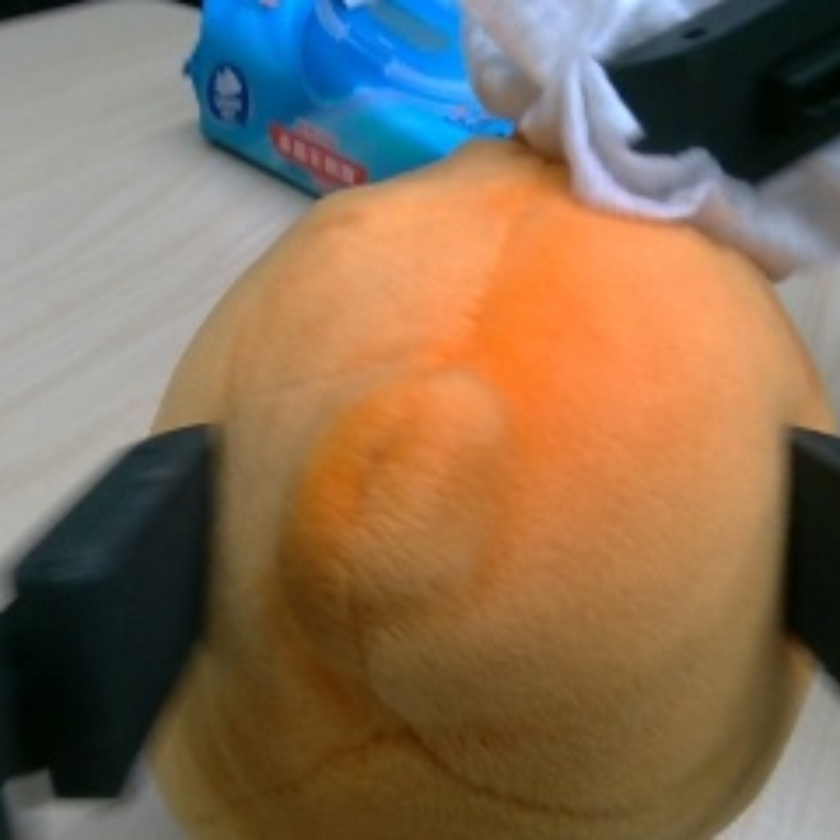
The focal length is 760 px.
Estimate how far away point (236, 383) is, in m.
0.085
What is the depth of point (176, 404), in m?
0.092
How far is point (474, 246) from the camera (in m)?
0.092
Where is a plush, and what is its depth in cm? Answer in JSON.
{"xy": [498, 376], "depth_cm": 8.4}
